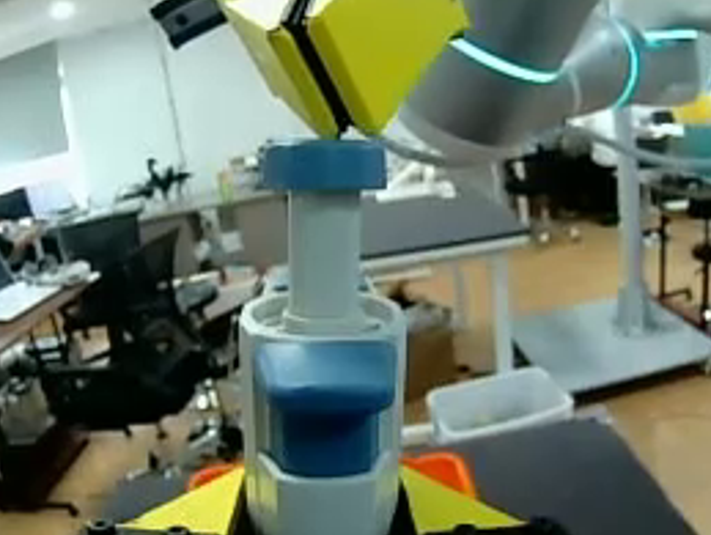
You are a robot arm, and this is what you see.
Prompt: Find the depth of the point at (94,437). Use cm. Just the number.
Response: 241.7

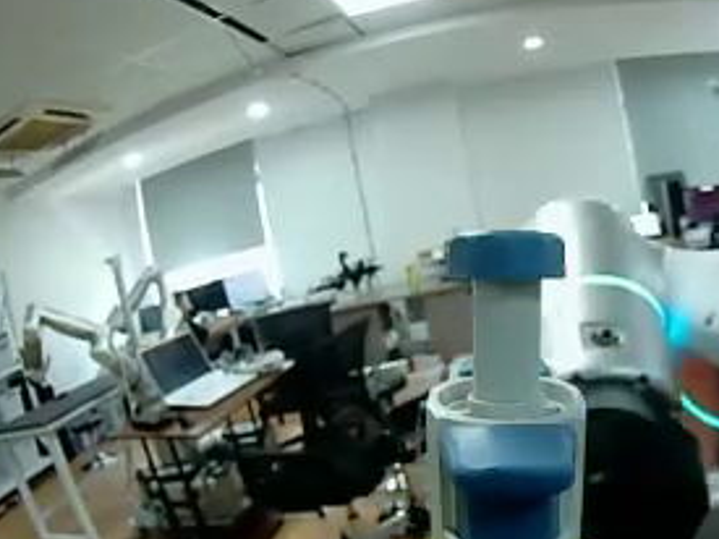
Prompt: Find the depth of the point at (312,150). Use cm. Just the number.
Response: 562.4

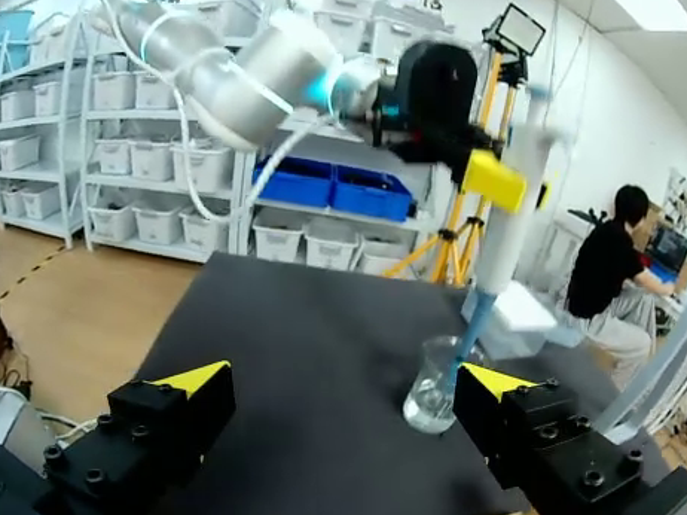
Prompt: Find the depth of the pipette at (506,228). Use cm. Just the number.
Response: 19.1

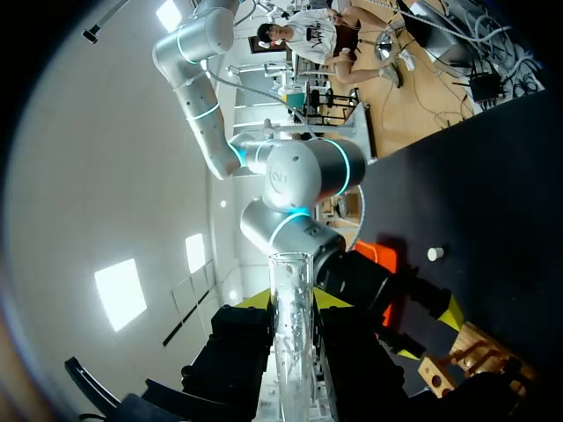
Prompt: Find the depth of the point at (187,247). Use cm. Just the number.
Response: 265.1

